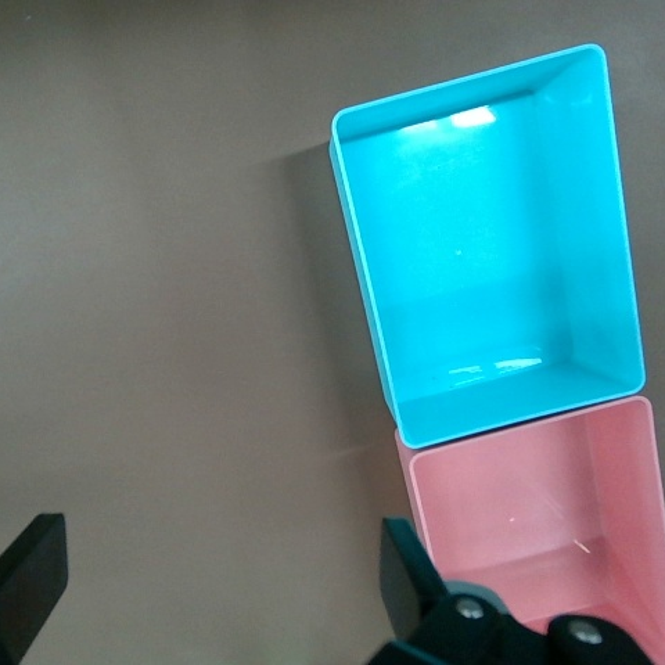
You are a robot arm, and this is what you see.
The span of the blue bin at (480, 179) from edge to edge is 0.247 m.
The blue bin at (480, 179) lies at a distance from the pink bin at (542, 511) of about 0.399 m.
